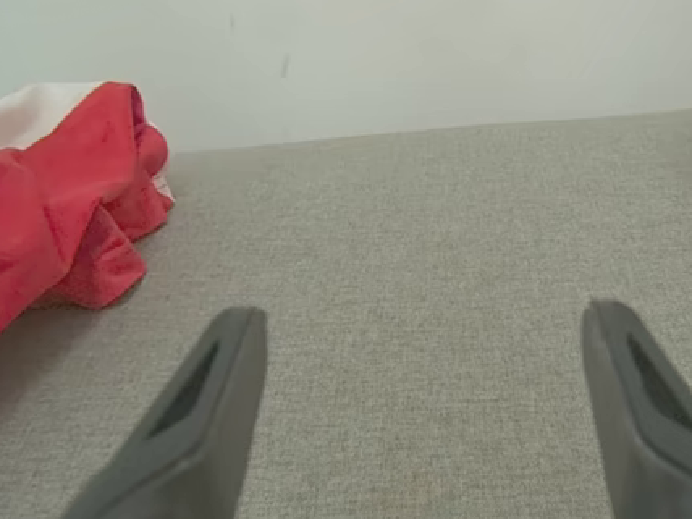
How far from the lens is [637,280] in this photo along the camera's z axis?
302 mm

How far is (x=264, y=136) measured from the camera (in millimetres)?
675

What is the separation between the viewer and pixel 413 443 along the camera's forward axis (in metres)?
0.249

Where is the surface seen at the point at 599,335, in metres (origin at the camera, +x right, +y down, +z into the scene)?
(0.033, 0.010, 0.100)

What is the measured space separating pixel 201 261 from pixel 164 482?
285 millimetres

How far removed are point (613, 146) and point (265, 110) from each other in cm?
32.7

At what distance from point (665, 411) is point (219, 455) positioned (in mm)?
53

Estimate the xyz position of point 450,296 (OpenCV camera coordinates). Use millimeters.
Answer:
(42, 15, 311)

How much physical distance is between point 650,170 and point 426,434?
20.7 centimetres

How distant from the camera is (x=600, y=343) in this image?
0.099 meters

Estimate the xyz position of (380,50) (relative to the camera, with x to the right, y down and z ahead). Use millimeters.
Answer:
(29, -162, 628)

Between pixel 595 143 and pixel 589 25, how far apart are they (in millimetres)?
207

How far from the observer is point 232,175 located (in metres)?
0.456

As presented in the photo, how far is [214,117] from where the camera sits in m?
0.674

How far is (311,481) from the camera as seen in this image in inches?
9.63

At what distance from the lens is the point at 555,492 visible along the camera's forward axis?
226 mm

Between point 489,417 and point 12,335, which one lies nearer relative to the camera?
point 489,417

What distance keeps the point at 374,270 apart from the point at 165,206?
0.444ft

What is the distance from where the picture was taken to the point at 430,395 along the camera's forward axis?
26.6cm
